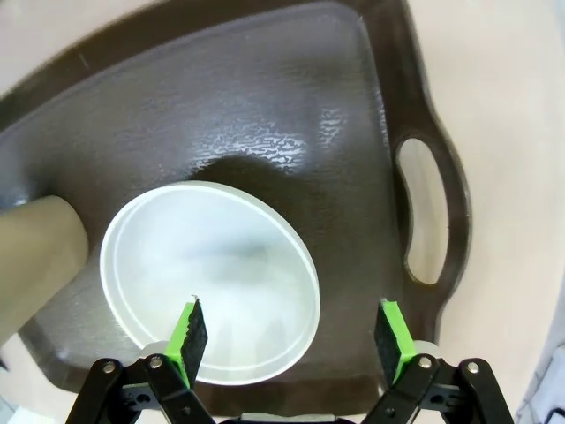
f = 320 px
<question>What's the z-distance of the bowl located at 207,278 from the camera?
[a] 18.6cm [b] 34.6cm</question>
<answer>a</answer>
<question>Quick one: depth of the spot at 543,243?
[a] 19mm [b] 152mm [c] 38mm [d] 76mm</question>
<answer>b</answer>
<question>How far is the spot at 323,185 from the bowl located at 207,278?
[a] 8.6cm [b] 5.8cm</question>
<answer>a</answer>
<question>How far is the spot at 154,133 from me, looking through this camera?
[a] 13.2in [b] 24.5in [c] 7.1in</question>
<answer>c</answer>
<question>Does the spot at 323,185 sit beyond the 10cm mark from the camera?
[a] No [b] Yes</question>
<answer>b</answer>
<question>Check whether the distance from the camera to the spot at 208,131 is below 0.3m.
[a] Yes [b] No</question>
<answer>a</answer>
